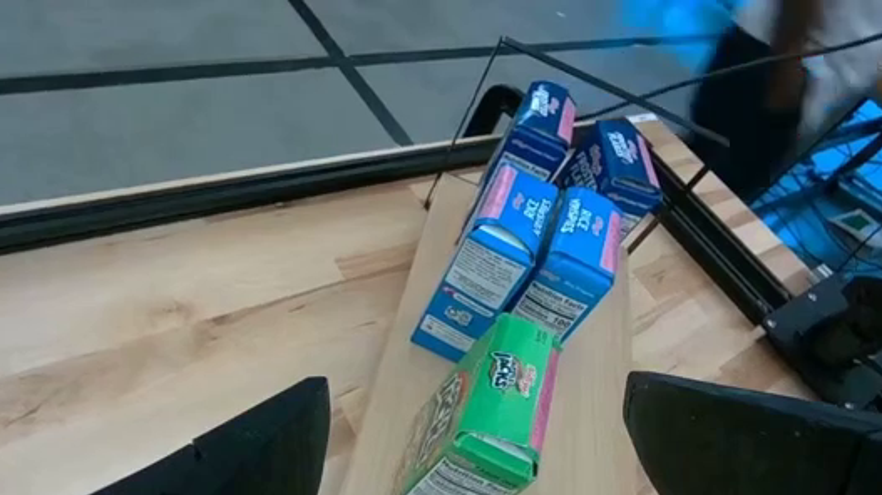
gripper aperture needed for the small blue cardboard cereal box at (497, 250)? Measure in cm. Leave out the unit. 4.1
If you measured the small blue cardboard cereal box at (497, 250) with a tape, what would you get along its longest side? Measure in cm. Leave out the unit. 13.7
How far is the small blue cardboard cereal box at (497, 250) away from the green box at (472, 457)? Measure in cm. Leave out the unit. 12.0
